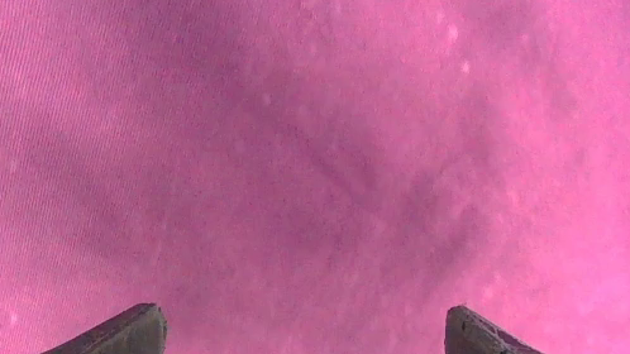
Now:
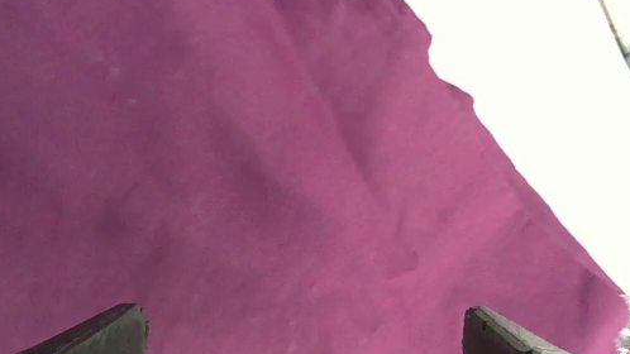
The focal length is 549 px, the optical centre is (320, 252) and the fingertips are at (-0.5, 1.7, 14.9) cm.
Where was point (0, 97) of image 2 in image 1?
[338, 58]
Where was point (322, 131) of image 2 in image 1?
out of view
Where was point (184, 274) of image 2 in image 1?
[481, 265]
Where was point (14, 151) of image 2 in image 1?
[339, 113]
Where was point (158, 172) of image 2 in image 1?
[479, 149]
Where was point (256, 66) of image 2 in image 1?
[614, 33]
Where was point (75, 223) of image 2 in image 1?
[386, 193]
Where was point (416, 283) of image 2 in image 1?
out of view
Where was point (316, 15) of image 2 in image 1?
out of view
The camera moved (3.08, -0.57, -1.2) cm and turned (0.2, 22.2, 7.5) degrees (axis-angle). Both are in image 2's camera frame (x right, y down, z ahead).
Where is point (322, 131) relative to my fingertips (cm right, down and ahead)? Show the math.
In image 1: out of view, so can't triangulate
Depth by eye ≈ 20.5 cm
Right of the camera = (x - centre x) · depth / focal length = (322 - 320) · 20.5 / 549 = 0.1 cm
Down from the camera = (y - centre y) · depth / focal length = (131 - 252) · 20.5 / 549 = -4.5 cm
From the fingertips = (right, down, depth) - fingertips = (0.1, -4.5, 20.5) - (-0.5, 1.7, 14.9) = (0.6, -6.2, 5.6) cm
Between the fingers? no
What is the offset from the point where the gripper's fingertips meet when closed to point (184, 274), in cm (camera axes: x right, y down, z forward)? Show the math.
In image 1: (481, 265)
Lens distortion: small
Corrected for the turn = (481, 265) rotated by (-0.2, -22.2, -7.5) degrees = (265, 260)
Parallax in x = 265 - 184 = 81 px
Pixels from centre = 265 - 320 = -55 px
Depth = (focal length · move right - pixels from centre · move ahead) / parallax = (549 · 3.08 - (-55) · (-1.2)) / 81 = (1690.92 - 66) / 81 = 1624.92 / 81 = 20.1 cm
Right of the camera = (x - centre x) · depth / focal length = (184 - 320) · 20.1 / 549 = -5.0 cm
Down from the camera = (y - centre y) · depth / focal length = (274 - 252) · 20.1 / 549 = 0.8 cm
From the fingertips = (right, down, depth) - fingertips = (-5.0, 0.8, 20.1) - (-0.5, 1.7, 14.9) = (-4.5, -0.9, 5.2) cm
Between the fingers? no
